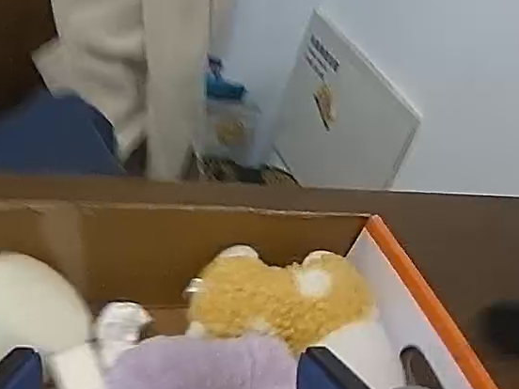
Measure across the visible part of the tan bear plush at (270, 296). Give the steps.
Physical span ≈ 9.9 cm
Edges: (199, 275), (383, 330)
Span in pixels = √((383 - 199)² + (330 - 275)²) = 192 px
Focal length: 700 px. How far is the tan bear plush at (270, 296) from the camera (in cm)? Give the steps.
Distance = focal length × physical span / span in pixels = 700 × 9.9 / 192 = 36.1 cm
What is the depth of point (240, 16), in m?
1.75
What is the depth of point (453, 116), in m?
1.00
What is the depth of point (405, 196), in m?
0.56
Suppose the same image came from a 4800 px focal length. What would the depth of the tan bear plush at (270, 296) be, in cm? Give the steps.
Distance = focal length × physical span / span in pixels = 4800 × 9.9 / 192 = 247.5 cm
